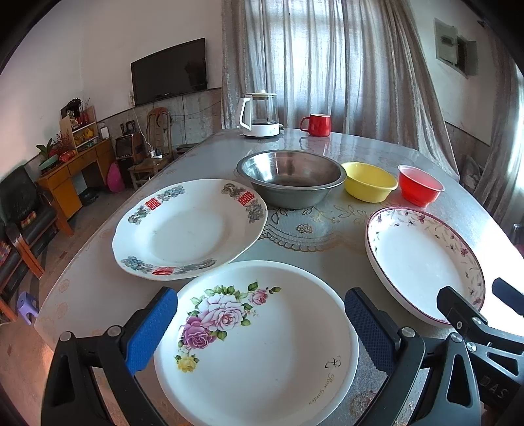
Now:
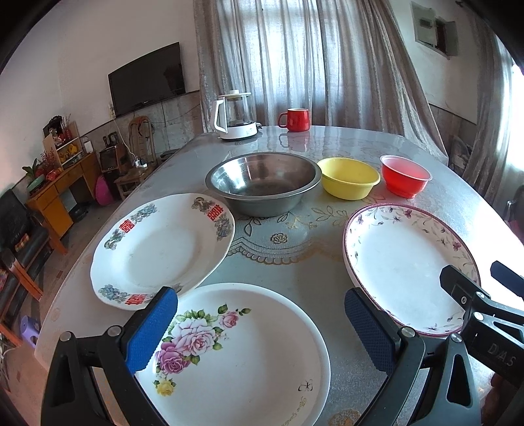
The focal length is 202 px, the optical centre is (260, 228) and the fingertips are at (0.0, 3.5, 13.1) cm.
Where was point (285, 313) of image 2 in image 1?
[316, 292]
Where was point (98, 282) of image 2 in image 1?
[120, 253]
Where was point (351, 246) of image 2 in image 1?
[372, 240]
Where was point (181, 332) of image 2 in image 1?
[209, 307]
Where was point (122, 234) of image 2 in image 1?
[148, 211]
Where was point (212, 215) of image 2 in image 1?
[242, 200]
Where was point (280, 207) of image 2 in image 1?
[306, 201]
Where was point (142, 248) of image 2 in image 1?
[167, 227]
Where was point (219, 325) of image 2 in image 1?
[248, 302]
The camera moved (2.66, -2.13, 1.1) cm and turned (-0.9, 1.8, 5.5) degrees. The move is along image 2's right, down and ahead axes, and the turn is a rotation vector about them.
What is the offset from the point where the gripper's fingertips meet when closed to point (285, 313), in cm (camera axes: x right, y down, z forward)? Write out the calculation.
Match in image 1: (316, 292)
Lens distortion: too large to triangulate
Depth: about 14.6 cm
Right of the camera: about 2.0 cm
Down from the camera: about 6.7 cm
From the fingertips = (right, down, depth) - fingertips = (2.0, 6.7, 14.6) - (0.0, 3.5, 13.1) = (2.0, 3.2, 1.5) cm
Would closing now pinch that exact spot? no
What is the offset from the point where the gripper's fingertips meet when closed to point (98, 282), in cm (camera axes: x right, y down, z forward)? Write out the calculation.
Match in image 1: (120, 253)
Lens distortion: too large to triangulate
Depth: about 16.6 cm
Right of the camera: about -18.2 cm
Down from the camera: about 6.1 cm
From the fingertips = (right, down, depth) - fingertips = (-18.2, 6.1, 16.6) - (0.0, 3.5, 13.1) = (-18.2, 2.6, 3.5) cm
Would closing now pinch that exact spot? no
